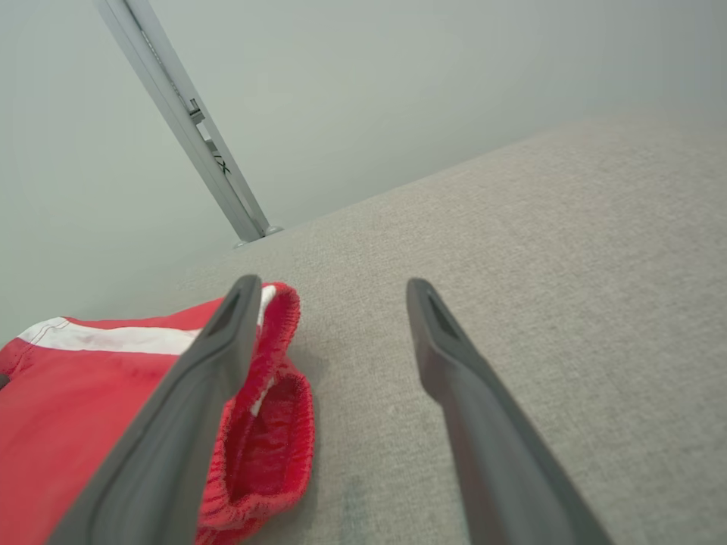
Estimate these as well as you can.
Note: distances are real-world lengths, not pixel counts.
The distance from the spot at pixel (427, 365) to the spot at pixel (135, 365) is 0.238 metres.
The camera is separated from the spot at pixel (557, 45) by 0.593 metres.
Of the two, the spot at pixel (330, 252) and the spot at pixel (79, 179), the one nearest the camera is the spot at pixel (330, 252).
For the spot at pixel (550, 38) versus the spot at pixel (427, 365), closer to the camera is the spot at pixel (427, 365).
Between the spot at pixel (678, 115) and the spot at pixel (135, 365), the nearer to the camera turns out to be the spot at pixel (135, 365).
